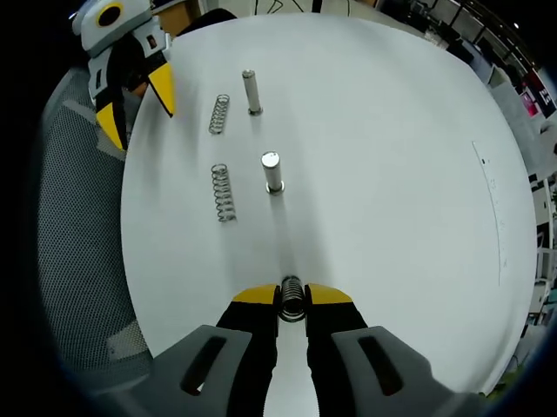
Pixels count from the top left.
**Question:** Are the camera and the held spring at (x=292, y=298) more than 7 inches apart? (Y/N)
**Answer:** N

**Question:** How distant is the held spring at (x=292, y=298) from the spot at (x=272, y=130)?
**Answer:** 6.1 inches

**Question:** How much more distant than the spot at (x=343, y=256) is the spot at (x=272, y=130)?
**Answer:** 1.1 inches

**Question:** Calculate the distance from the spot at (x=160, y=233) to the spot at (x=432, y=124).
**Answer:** 15.0 inches

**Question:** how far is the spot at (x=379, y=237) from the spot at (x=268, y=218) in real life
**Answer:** 4.1 inches

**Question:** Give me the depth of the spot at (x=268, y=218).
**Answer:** 6.2 inches

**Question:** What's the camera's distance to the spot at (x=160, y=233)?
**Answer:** 6.1 inches

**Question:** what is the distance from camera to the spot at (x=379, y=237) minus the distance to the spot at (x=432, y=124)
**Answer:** -1.5 inches

